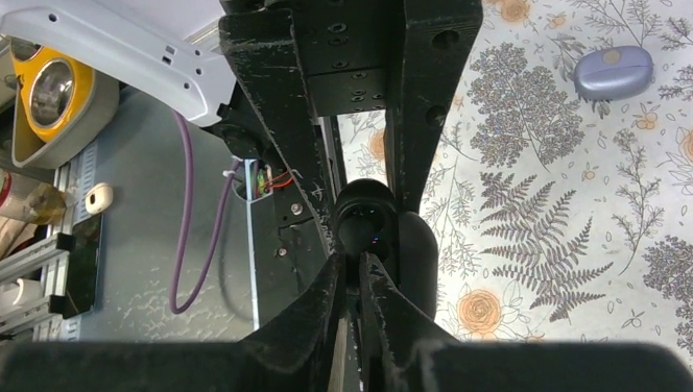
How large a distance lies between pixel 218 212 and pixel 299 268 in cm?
15.4

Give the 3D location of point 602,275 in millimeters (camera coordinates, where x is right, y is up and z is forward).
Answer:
(217, -68, 373)

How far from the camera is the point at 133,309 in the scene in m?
0.64

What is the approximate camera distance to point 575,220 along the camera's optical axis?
39.8cm

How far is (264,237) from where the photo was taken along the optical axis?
563mm

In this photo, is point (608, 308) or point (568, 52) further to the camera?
point (568, 52)

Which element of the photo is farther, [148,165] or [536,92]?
[148,165]

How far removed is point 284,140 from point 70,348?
0.13m

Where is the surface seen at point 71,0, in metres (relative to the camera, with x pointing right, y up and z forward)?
(-0.219, 0.156, 0.364)

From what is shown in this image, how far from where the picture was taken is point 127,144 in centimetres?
78.4

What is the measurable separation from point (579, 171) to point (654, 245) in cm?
8.8

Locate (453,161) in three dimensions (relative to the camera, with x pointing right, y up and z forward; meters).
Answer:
(0.113, 0.037, 0.475)

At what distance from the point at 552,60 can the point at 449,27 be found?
1.269 feet

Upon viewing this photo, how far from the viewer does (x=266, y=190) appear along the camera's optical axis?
23.14 inches

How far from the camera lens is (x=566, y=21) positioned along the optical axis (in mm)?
463

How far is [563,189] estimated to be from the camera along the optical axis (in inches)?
16.23

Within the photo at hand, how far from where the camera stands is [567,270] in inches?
15.28

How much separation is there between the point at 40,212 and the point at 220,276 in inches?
16.49

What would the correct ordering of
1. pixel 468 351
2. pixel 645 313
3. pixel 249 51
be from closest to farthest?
pixel 468 351, pixel 249 51, pixel 645 313

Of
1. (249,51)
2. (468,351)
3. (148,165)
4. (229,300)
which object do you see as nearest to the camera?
(468,351)

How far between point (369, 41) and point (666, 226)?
339 millimetres

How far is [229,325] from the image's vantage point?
546mm

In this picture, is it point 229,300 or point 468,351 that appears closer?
point 468,351
